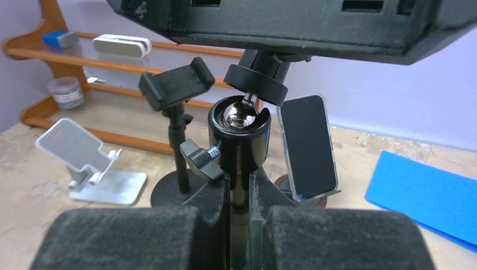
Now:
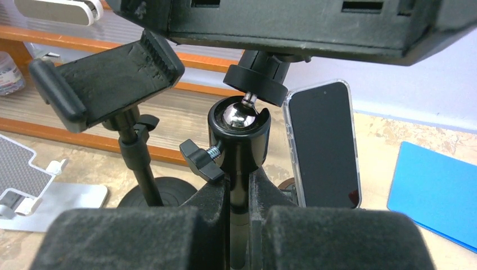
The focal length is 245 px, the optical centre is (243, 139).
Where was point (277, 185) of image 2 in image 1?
[276, 179]
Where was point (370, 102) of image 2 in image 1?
[358, 120]
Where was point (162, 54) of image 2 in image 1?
[203, 72]
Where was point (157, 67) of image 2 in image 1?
[199, 79]
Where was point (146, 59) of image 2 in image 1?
[193, 75]
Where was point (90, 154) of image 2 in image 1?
[132, 152]
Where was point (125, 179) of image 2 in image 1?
[158, 170]
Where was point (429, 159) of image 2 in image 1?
[404, 164]
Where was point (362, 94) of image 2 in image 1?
[350, 113]
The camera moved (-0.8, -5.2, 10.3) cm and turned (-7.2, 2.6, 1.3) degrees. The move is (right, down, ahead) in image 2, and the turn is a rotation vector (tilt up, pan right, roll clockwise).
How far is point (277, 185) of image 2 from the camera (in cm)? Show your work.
In image 1: (276, 179)
Lens distortion: small
Without the rotation = (276, 179) rotated by (7.2, -2.6, -1.3) degrees = (265, 147)
Shift in y = 147 - 185 = -38 px
Pixels from centre = 147 - 139 = 8 px
Depth = (focal length · move down - pixels from centre · move ahead) / shift = (245 · (-5.2) - 8 · 10.3) / (-38) = (-1274 - 82.4) / (-38) = -1356.4 / (-38) = 35.7 cm
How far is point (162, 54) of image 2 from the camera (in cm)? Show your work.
In image 1: (203, 72)
Lens distortion: small
Without the rotation = (203, 72) rotated by (7.2, -2.6, -1.3) degrees = (187, 38)
Shift in x = 187 - 162 = 25 px
Pixels from centre = 187 - 243 = -56 px
Depth = (focal length · move right - pixels from centre · move ahead) / shift = (245 · (-0.8) - (-56) · 10.3) / 25 = (-196 - (-576.8)) / 25 = 380.8 / 25 = 15.2 cm
